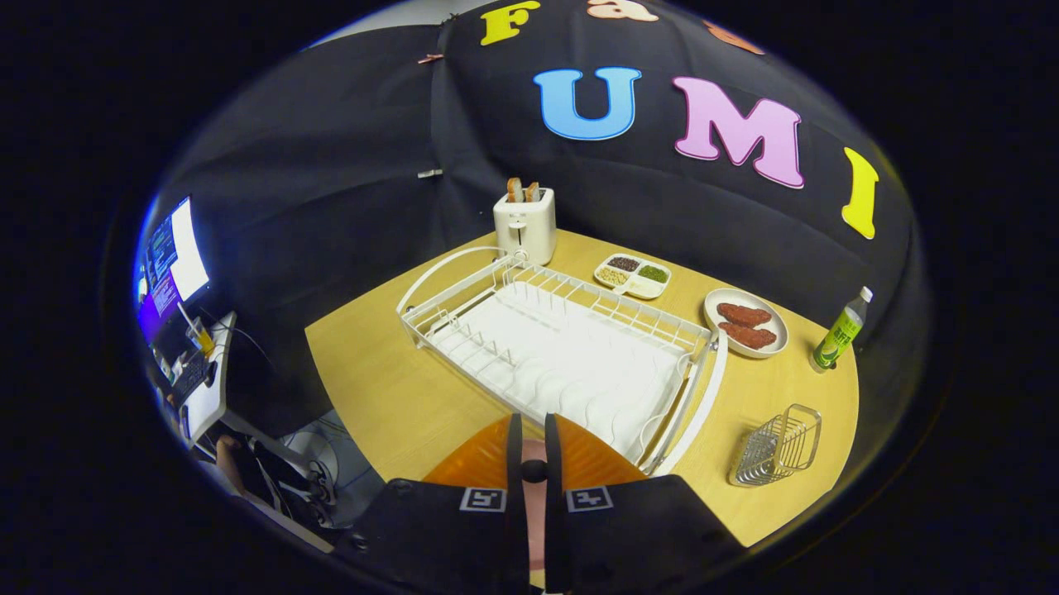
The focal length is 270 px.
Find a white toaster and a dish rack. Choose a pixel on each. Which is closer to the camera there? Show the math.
White toaster: at (524, 220), depth ≈ 52.0 cm
Dish rack: at (579, 354), depth ≈ 38.9 cm
Compare the depths: 38.9 < 52.0
Closer: dish rack
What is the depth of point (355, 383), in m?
0.347
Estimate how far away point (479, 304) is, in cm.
49.7
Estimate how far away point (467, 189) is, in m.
0.917
